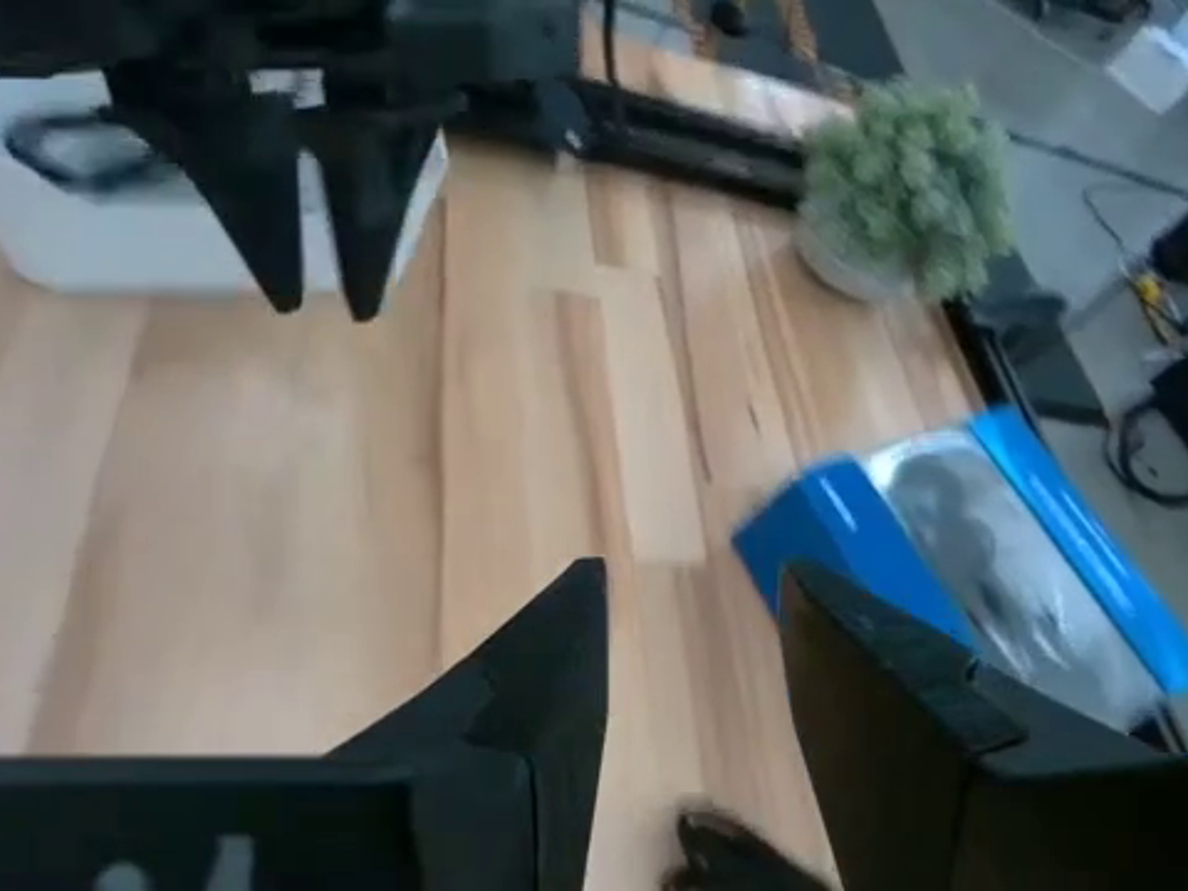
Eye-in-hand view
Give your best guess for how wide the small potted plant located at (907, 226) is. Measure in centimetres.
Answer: 12.5 centimeters
